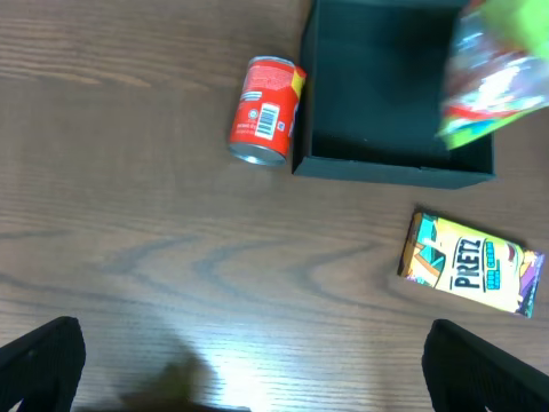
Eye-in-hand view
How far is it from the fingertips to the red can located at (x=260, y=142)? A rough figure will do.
304 mm from the fingertips.
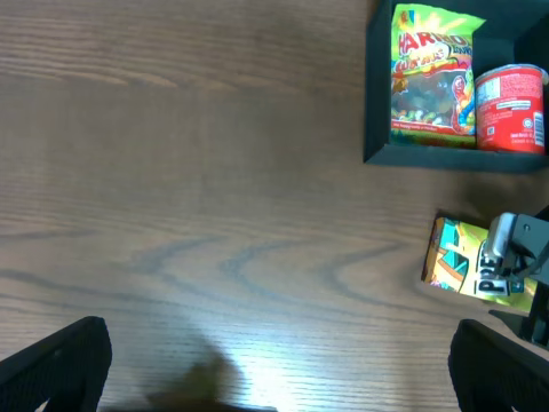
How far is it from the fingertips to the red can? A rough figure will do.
428 mm from the fingertips.
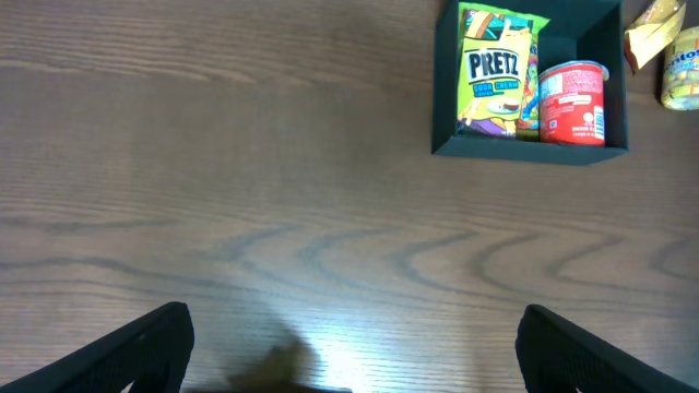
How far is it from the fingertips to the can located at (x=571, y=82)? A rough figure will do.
431 mm from the fingertips.
